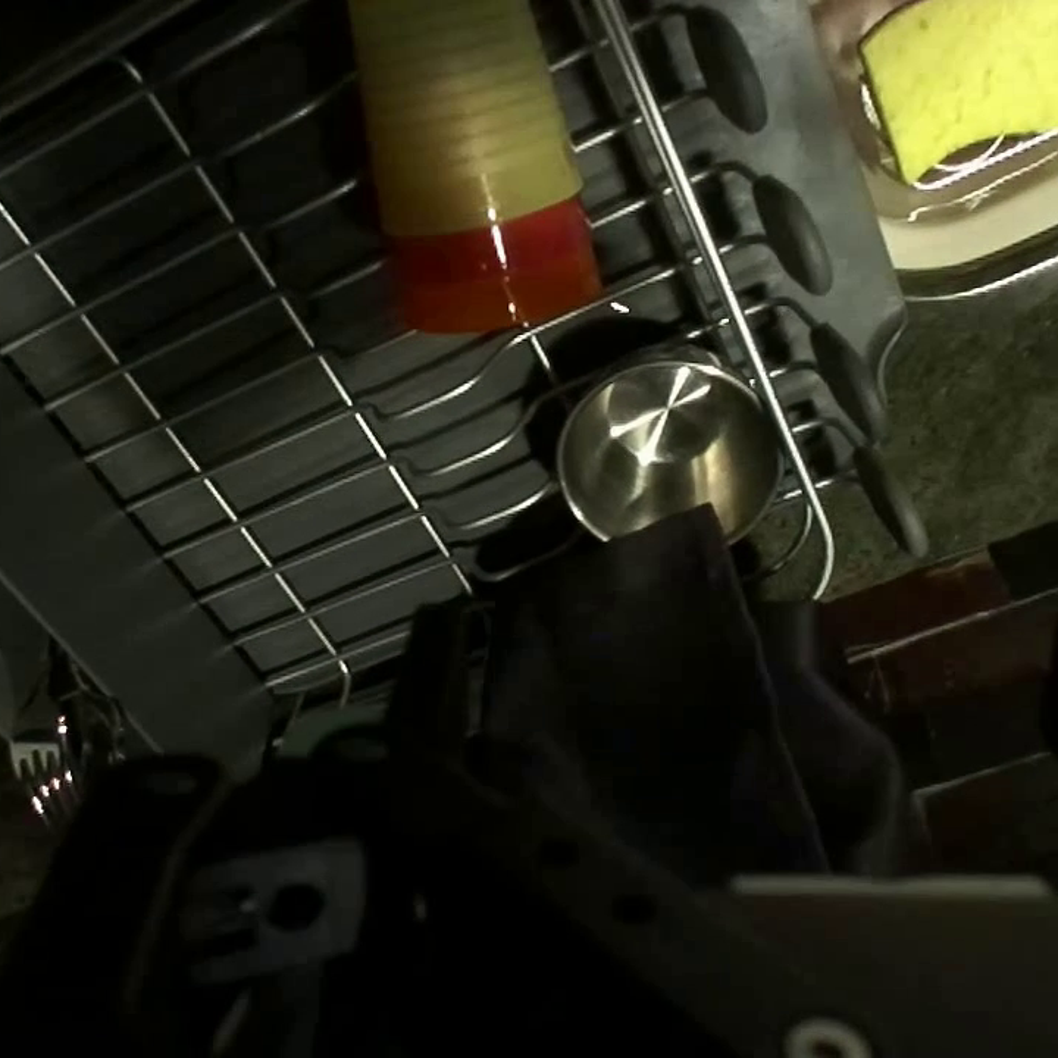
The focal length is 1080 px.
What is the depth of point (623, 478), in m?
0.466
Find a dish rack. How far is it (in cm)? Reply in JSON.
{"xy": [49, 365], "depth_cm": 49.5}
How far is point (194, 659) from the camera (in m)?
0.535
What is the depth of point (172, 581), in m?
0.545
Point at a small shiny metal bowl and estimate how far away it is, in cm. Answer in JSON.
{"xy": [669, 450], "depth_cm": 46.5}
